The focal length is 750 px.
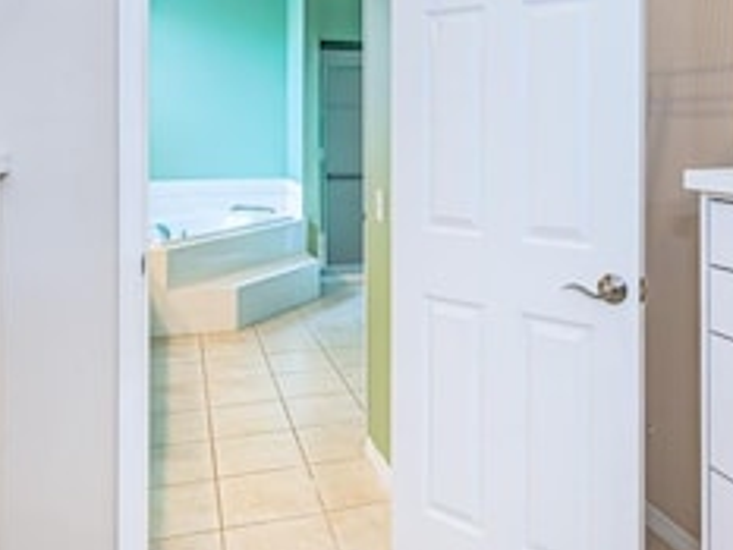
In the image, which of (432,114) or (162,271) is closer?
(432,114)

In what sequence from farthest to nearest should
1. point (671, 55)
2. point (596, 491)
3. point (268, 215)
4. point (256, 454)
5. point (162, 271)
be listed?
1. point (268, 215)
2. point (162, 271)
3. point (256, 454)
4. point (671, 55)
5. point (596, 491)

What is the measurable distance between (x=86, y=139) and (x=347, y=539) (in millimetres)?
1433

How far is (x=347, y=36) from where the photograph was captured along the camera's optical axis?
5.81m

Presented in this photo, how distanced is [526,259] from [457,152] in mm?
329

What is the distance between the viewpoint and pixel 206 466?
9.80 feet

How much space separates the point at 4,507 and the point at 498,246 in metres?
1.38

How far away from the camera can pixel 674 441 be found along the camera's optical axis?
7.71 ft

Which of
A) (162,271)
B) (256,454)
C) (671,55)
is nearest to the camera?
(671,55)

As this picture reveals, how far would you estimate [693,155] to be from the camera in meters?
2.09

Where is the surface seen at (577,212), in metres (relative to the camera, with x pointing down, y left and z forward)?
(-0.16, -0.49, 1.70)

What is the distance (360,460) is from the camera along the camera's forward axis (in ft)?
9.91

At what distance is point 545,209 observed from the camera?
1755 millimetres

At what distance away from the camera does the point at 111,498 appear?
6.84 feet

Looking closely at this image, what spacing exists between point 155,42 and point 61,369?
4.76 m

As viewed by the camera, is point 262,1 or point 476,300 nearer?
point 476,300

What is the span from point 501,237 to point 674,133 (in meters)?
0.73

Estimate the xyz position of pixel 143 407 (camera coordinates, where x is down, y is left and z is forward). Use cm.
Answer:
(32, 57, 207)

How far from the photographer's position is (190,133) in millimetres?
6355

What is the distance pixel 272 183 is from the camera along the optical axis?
6576mm

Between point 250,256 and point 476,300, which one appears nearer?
point 476,300

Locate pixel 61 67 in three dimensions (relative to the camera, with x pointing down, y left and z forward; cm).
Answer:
(-54, 76, 187)

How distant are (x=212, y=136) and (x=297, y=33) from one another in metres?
1.16
